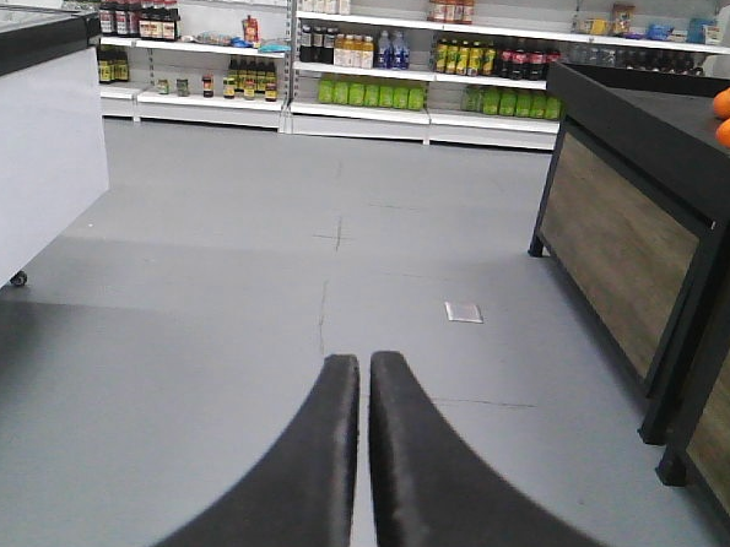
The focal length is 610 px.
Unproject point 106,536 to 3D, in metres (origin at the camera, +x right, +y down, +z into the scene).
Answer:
(-0.495, 0.503, 1.192)

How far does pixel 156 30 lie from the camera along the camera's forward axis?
368.8cm

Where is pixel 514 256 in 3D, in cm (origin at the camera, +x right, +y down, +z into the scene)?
(60.8, -6.8, 248.3)

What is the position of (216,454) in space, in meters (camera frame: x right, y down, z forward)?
(-0.337, 0.410, 1.401)

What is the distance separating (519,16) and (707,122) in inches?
96.48

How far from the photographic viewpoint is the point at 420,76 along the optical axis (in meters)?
3.790

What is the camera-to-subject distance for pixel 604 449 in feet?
4.957

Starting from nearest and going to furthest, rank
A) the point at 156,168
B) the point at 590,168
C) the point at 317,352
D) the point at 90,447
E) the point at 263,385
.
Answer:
the point at 90,447, the point at 263,385, the point at 317,352, the point at 590,168, the point at 156,168

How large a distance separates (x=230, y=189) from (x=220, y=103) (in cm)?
115.8

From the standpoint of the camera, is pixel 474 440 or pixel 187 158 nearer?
pixel 474 440

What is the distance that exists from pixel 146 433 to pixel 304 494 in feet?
4.915

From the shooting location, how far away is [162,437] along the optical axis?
4.701 feet

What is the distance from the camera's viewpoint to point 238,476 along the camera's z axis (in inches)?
53.14

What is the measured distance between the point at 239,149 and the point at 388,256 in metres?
1.515

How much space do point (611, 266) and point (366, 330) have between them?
0.753 m

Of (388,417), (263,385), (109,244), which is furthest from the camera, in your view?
(109,244)

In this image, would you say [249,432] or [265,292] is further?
[265,292]

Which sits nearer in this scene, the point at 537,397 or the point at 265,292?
the point at 537,397

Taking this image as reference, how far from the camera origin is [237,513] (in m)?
0.068

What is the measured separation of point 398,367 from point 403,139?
154.20 inches

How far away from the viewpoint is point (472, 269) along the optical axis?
2351 millimetres

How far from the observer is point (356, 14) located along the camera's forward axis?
3.866 m

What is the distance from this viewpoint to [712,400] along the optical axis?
1280mm
